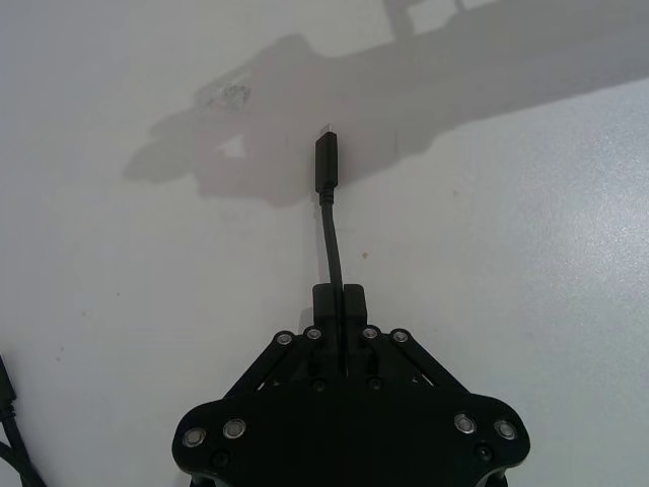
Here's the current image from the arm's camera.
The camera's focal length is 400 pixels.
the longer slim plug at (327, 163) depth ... 18.7 cm
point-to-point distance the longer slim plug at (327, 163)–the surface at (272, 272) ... 5.6 cm
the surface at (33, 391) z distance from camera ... 17.6 cm
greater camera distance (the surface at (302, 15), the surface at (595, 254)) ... the surface at (302, 15)
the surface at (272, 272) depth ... 18.3 cm
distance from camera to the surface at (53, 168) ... 21.4 cm
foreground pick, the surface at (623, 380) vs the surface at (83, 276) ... the surface at (623, 380)
